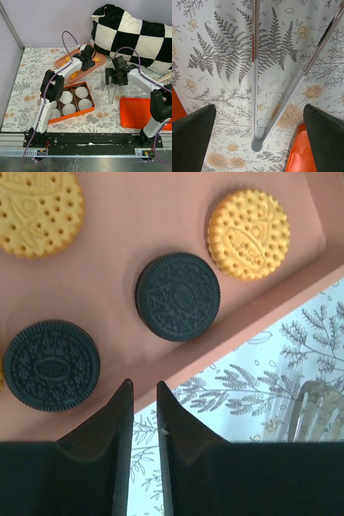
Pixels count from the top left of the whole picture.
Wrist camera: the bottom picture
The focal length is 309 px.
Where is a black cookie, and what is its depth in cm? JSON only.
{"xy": [51, 365], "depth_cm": 15.6}
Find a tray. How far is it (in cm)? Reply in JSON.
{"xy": [132, 230], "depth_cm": 16.2}
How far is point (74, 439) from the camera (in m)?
0.080
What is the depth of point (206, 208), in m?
0.172
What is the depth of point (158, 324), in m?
0.165
